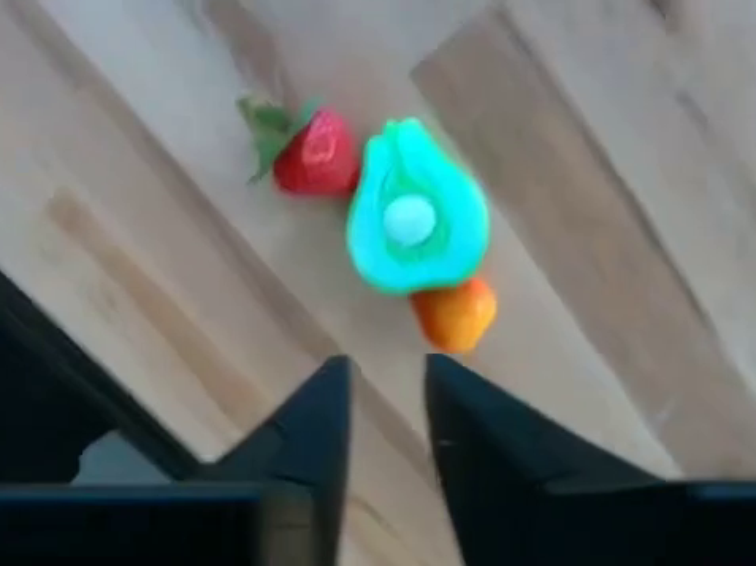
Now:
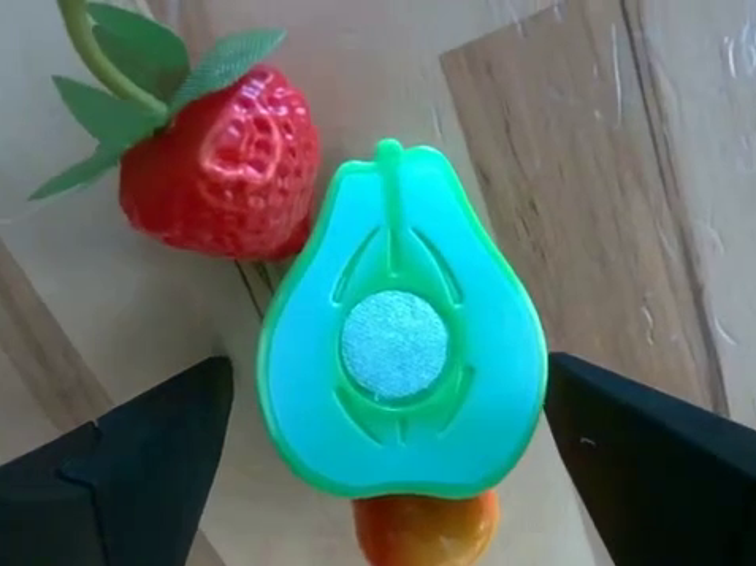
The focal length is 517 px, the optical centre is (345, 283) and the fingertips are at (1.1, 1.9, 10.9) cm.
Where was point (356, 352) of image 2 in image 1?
[391, 226]
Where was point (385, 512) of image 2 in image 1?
[425, 300]
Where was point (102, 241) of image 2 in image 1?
[269, 204]
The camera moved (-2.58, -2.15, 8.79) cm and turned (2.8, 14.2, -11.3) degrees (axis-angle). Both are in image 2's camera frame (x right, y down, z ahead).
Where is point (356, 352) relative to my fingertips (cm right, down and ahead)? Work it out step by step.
In image 1: (391, 226)
Lens distortion: small
Without the rotation = (391, 226) rotated by (-2.8, -14.2, 11.3) degrees = (271, 249)
Parallax in y = 249 - 352 = -103 px
Pixels from centre = 249 - 283 = -34 px
Depth = (focal length * move down - pixels from centre * move ahead) / parallax = (517 * (-2.15) - (-34) * 8.79) / (-103) = (-1111.55 - (-298.86)) / (-103) = -812.69 / (-103) = 7.9 cm
Right of the camera = (x - centre x) * depth / focal length = (356 - 345) * 7.9 / 517 = 0.2 cm
Down from the camera = (y - centre y) * depth / focal length = (352 - 283) * 7.9 / 517 = 1.1 cm
Offset = (right, down, depth) - fingertips = (0.2, 1.1, 7.9) - (1.1, 1.9, 10.9) = (-0.9, -0.8, -3.0) cm
Would the fingertips close on that exact spot? no
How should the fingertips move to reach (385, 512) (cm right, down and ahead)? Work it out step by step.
In image 1: (425, 300)
Lens distortion: small
Without the rotation = (425, 300) rotated by (-2.8, -14.2, 11.3) degrees = (290, 328)
Parallax in y = 328 - 512 = -184 px
Pixels from centre = 328 - 283 = 45 px
Depth = (focal length * move down - pixels from centre * move ahead) / parallax = (517 * (-2.15) - 45 * 8.79) / (-184) = (-1111.55 - 395.55) / (-184) = -1507.1 / (-184) = 8.2 cm
Right of the camera = (x - centre x) * depth / focal length = (385 - 345) * 8.2 / 517 = 0.6 cm
Down from the camera = (y - centre y) * depth / focal length = (512 - 283) * 8.2 / 517 = 3.6 cm
Offset = (right, down, depth) - fingertips = (0.6, 3.6, 8.2) - (1.1, 1.9, 10.9) = (-0.5, 1.7, -2.7) cm
Would the fingertips close on that exact spot? maybe
